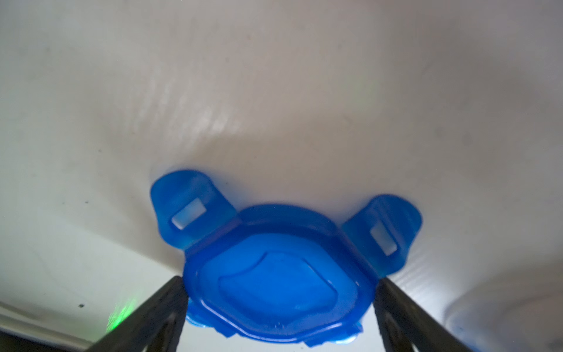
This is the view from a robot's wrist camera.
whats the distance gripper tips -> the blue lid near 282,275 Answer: 1.8 centimetres.
